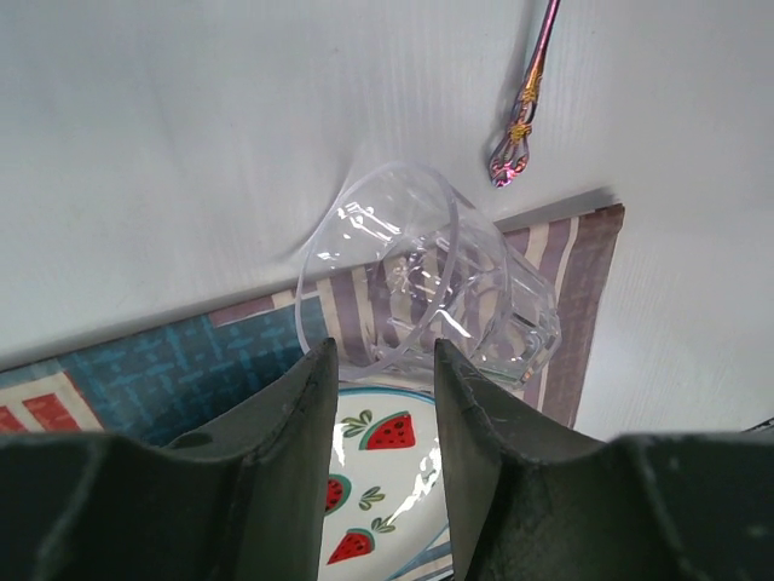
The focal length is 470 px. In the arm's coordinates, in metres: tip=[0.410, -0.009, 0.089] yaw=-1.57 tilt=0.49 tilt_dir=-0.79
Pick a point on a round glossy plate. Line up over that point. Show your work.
Round glossy plate: at (385, 505)
Going straight down, the gripper lands at: (325, 252)
Error right in the image: about 0.025 m
Error up in the image: about -0.188 m
Image right, in the arm's axes = (cos(yaw), sin(yaw)) = (cos(-1.57), sin(-1.57)) = (0.001, -1.000)
Image up, in the arm's axes = (-sin(yaw), cos(yaw)) = (1.000, 0.001)
Move = error right * image right + error up * image up = 0.025 * (0.001, -1.000) + (-0.188) * (1.000, 0.001) = (-0.188, -0.025) m
Goal = tip + move = (0.410, -0.009) + (-0.188, -0.025) = (0.222, -0.034) m
Length of the move = sqrt((-0.188)^2 + (-0.025)^2) = 0.190 m
Lined up before moving (within 0.02 m)? 0.190 >= 0.02, so no
